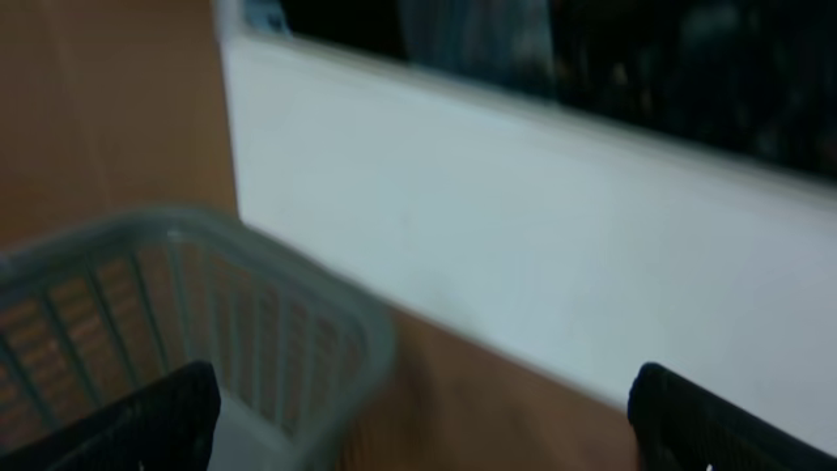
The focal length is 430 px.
Check: the basket seen at [158, 289] lies to the left of the end effector? Yes
how much further does the gripper need to advance to be level with the basket seen at [158, 289] Roughly 0.292m
